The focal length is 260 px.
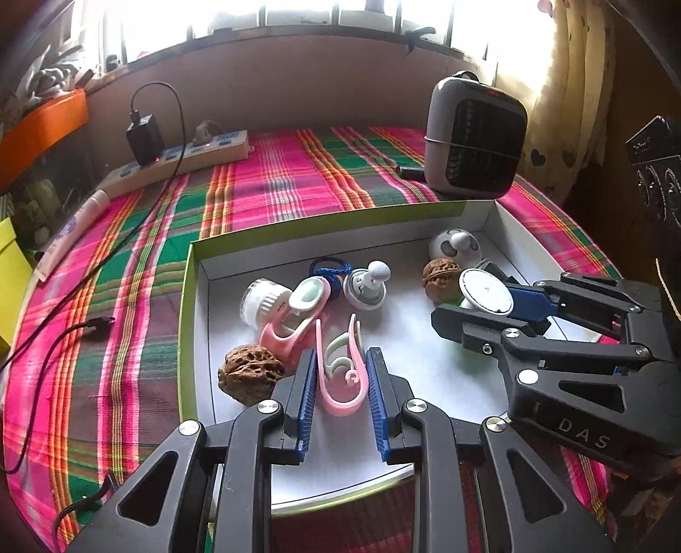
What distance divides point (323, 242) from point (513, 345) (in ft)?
0.428

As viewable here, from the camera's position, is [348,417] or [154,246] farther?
[154,246]

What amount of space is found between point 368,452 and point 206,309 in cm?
12.2

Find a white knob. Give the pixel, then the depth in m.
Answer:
[365, 285], 0.142 m

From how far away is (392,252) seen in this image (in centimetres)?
19.0

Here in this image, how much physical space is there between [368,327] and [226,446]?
10.3 centimetres

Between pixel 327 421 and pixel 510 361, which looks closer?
pixel 510 361

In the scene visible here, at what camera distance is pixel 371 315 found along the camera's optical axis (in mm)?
154

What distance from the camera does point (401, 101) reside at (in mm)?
453

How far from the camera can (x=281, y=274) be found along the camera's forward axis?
6.70 inches

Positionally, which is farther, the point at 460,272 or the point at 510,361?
the point at 460,272

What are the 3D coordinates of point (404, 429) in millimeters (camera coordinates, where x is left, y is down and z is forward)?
(-20, 43, 71)

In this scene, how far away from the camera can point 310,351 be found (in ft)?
0.377

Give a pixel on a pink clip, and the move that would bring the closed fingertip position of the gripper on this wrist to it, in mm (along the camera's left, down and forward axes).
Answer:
(293, 319), offset (23, -20, -5)

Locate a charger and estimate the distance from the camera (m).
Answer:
(145, 140), 0.243 m

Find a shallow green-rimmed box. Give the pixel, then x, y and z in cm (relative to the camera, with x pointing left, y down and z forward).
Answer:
(323, 221), at (1.1, -4.2, 16.2)

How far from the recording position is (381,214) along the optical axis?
0.564ft

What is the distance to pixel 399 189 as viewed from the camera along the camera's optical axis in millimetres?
257

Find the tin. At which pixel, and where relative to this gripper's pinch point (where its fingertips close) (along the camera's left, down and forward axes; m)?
(485, 291), offset (-0.075, -0.033, -0.010)

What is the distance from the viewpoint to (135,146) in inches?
9.47

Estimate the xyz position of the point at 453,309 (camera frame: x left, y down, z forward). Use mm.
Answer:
(-56, 10, 121)

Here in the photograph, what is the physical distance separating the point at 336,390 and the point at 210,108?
50.7 centimetres
